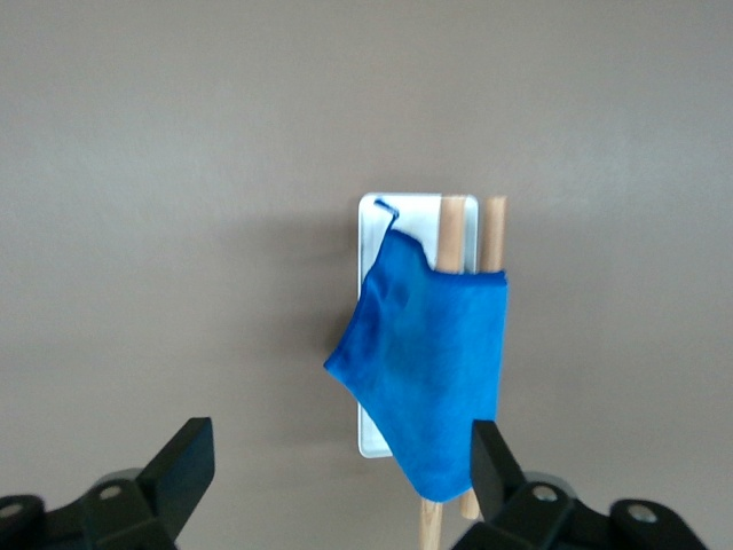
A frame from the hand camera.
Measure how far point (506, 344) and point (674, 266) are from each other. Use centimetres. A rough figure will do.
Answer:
about 20 centimetres
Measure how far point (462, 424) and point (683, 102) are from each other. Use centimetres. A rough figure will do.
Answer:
about 39 centimetres
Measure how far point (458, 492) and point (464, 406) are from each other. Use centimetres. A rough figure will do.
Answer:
about 7 centimetres
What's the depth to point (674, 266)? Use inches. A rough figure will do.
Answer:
about 18 inches
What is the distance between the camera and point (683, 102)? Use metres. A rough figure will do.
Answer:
about 0.43 metres
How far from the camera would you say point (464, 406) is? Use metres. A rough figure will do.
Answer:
about 0.27 metres
